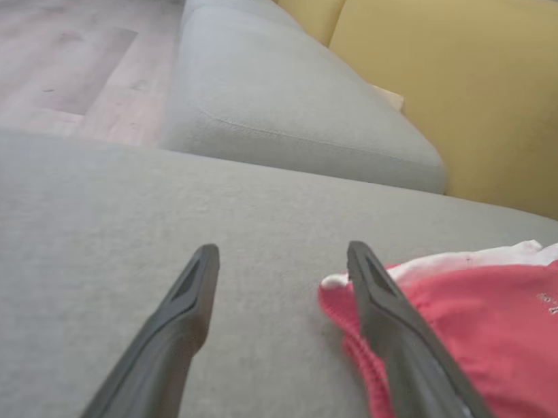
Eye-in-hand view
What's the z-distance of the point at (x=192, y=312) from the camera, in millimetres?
75 mm.

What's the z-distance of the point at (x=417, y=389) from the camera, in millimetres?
61 mm.

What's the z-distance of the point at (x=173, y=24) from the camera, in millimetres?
2520 mm.

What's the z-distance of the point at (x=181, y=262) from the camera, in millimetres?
215 mm.

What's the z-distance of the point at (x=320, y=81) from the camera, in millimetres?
785 mm.

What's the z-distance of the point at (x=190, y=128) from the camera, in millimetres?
552 mm.

